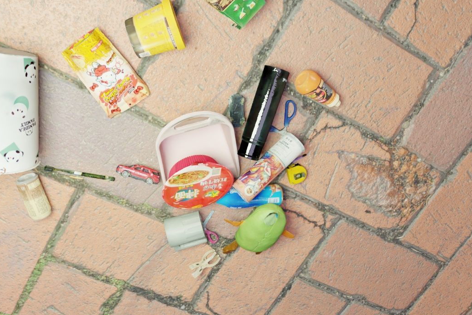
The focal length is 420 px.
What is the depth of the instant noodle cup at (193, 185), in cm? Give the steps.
Edge pixels: (165, 181), (233, 181)
Physical size parallel to the image plane ≈ 18.1 cm
Size in the image = 233 - 165 = 68 px
Distance = focal length · physical size / size in the image = 420 · 18.1 / 68 = 111.8 cm
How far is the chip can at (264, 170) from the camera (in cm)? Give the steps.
Edge pixels: (237, 192), (297, 138)
Physical size parallel to the image plane ≈ 22.2 cm
Size in the image = √((297 - 237)² + (192 - 138)²) = 81 px
Distance = focal length · physical size / size in the image = 420 · 22.2 / 81 = 115.1 cm
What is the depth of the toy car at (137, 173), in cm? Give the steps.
Edge pixels: (116, 167), (159, 178)
Physical size parallel to the image plane ≈ 12.1 cm
Size in the image = √((159 - 116)² + (178 - 167)²) = 44 px
Distance = focal length · physical size / size in the image = 420 · 12.1 / 44 = 115.5 cm
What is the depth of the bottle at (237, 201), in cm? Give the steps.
Edge pixels: (216, 201), (283, 196)
Physical size parallel to the image plane ≈ 19.3 cm
Size in the image = √((283 - 216)² + (201 - 196)²) = 67 px
Distance = focal length · physical size / size in the image = 420 · 19.3 / 67 = 121.0 cm
